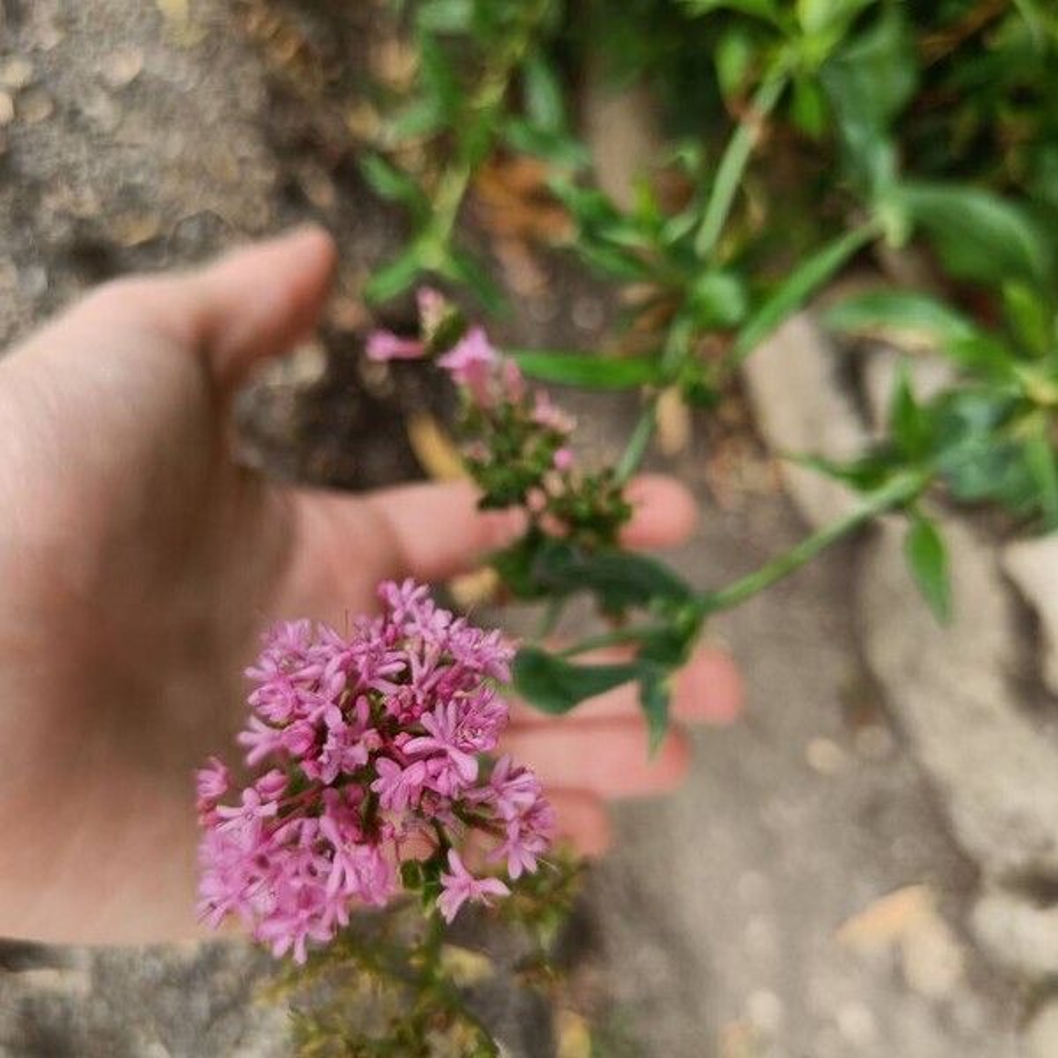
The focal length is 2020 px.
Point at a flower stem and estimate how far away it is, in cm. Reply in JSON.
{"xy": [767, 570], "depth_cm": 56.3}
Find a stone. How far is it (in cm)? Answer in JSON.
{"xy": [804, 413], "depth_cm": 72.9}
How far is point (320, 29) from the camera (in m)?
0.732
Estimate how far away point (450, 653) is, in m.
0.402
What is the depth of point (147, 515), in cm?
53.9
